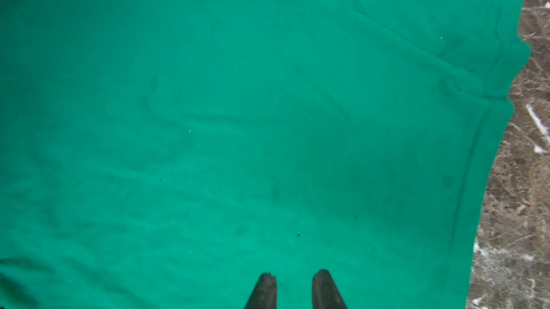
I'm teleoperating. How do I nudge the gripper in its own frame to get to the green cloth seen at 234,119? 57 mm left, then 24 mm up, then 137 mm forward
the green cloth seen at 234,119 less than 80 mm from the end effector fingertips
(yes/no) no
